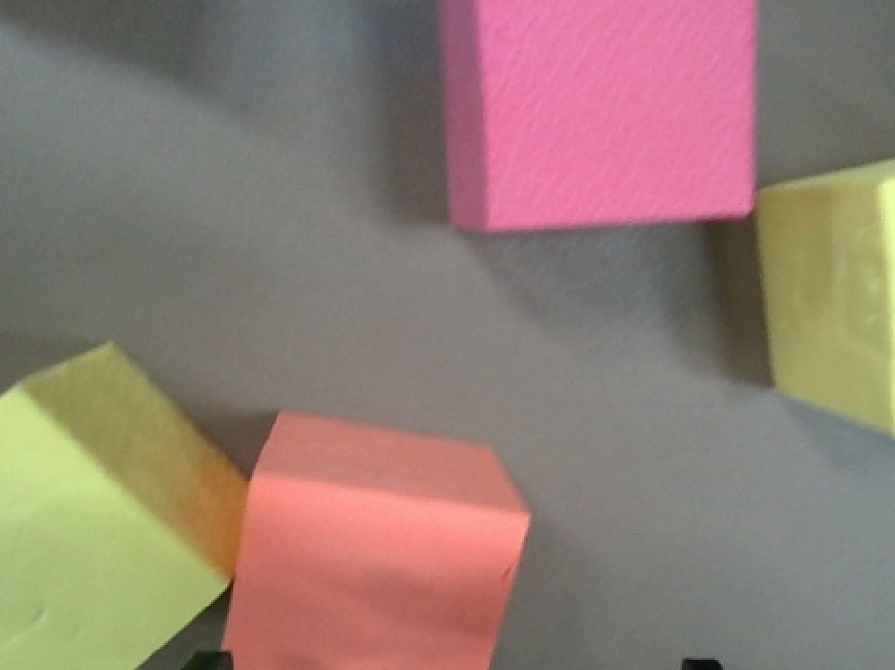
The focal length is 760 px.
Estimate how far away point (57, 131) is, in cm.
18.8
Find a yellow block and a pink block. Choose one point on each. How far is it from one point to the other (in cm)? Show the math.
Yellow block: pixel (63, 534), depth: about 15.0 cm
Pink block: pixel (380, 549), depth: about 16.5 cm
Difference in the image plane: about 6.1 cm
Depth difference = 16.5 - 15.0 = 1.5 cm
Total distance = sqrt(difference in the image plane^2 + depth difference^2) = sqrt(6.1^2 + 1.5^2) = 6.3 cm
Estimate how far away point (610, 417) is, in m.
0.231
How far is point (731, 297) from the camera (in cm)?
23.0
